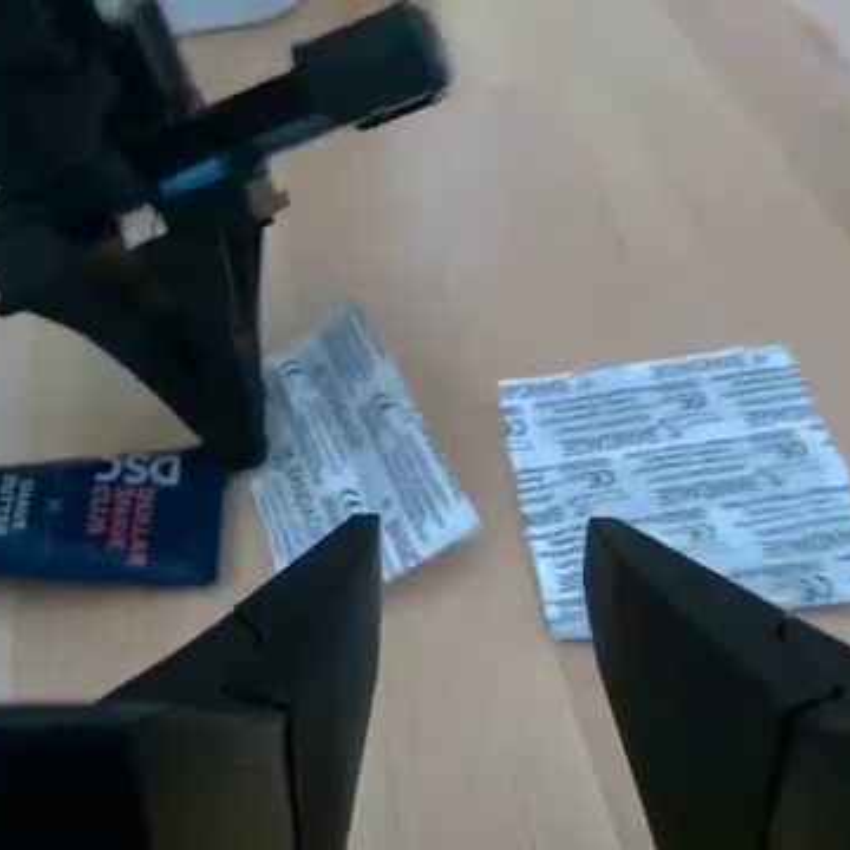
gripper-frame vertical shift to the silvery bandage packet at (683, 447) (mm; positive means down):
29
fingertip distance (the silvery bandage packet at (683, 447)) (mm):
129
